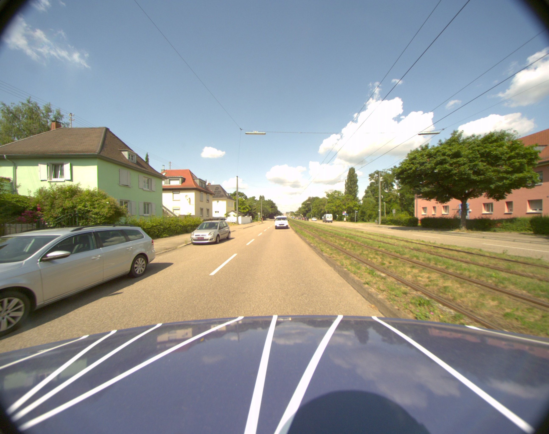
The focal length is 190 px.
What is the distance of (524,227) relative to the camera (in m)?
17.4

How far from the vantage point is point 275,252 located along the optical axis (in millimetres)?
9160

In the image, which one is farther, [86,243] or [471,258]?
[471,258]

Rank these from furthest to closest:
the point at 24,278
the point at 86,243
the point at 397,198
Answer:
the point at 397,198 > the point at 86,243 > the point at 24,278

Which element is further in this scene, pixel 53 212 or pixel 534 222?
pixel 534 222

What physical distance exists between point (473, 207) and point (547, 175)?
7880mm

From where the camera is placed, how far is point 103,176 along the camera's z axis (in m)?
16.8

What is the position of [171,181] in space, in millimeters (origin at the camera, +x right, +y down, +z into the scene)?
(-19341, -7099, 35945)

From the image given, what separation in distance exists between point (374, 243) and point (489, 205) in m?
26.5

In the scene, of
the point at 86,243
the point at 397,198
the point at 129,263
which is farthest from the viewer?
the point at 397,198

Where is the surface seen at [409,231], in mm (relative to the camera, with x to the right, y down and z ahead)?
(15295, 1453, 22043)

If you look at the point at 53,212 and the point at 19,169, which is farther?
the point at 19,169

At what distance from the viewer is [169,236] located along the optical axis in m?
16.5

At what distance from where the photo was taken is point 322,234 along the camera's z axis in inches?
632

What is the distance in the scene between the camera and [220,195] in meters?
54.5

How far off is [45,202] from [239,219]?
38.2 meters

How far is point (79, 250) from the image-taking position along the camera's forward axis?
5093mm

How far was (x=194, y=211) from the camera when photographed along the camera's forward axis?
1374 inches

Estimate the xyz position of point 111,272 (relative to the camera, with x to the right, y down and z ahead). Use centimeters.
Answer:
(-378, 123, 444)

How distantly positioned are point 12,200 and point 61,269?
12960 mm

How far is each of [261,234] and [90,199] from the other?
12.8 metres

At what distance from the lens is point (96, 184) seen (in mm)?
16264

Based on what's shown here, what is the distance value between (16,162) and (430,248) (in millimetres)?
30719
